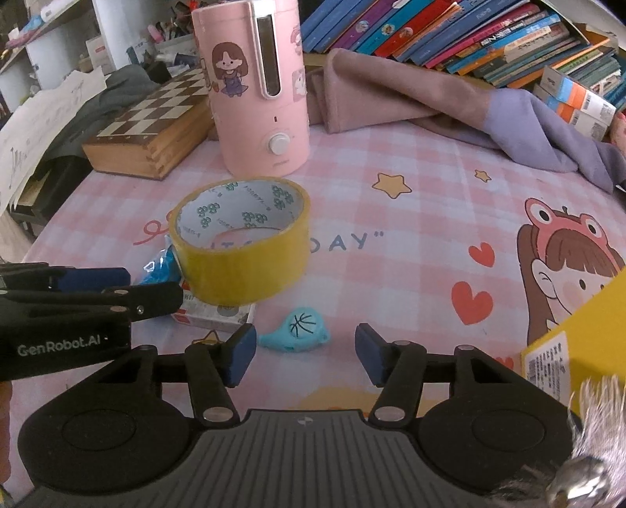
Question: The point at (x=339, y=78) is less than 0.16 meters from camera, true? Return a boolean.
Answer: false

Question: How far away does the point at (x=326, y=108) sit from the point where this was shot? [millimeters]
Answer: 298 millimeters

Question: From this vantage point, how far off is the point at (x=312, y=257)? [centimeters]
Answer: 21 centimeters

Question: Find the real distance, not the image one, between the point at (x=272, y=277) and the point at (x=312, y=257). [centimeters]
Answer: 5 centimeters

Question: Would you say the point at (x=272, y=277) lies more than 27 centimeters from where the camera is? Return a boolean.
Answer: false

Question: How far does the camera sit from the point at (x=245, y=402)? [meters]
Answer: 0.16 meters

